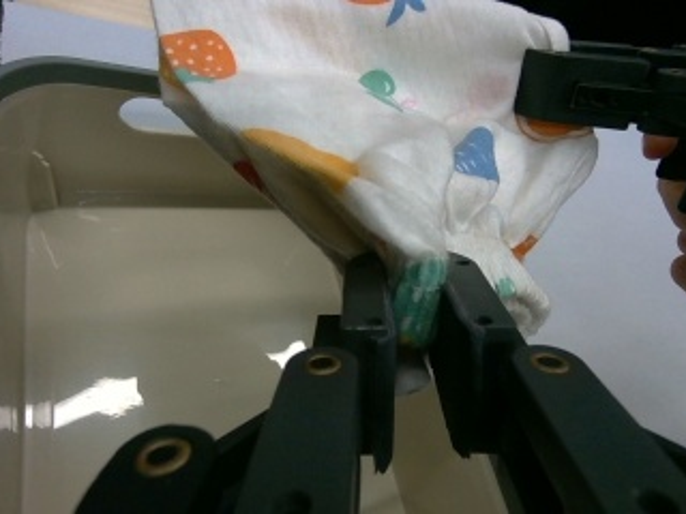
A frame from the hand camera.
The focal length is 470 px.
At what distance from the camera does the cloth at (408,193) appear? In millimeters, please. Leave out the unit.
95
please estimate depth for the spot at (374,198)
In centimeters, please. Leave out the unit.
9.3
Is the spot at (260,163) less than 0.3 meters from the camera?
yep
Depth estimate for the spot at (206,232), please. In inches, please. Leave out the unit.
11.7
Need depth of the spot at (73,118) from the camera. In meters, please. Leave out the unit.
0.233
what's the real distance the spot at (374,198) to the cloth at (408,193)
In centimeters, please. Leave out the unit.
0.8
